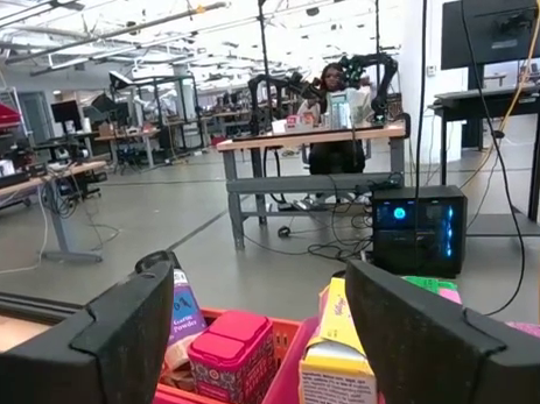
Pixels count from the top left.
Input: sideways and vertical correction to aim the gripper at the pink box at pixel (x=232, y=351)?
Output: left 0.3 centimeters and down 13.4 centimeters
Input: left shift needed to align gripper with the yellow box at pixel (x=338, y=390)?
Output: no
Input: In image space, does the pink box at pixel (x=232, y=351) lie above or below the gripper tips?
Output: below
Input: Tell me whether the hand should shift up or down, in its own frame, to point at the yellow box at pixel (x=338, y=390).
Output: down
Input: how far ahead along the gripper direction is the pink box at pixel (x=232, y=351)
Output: about 12.2 centimeters
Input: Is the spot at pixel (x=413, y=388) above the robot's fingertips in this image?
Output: no
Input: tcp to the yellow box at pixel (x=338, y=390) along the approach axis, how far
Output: about 5.0 centimeters
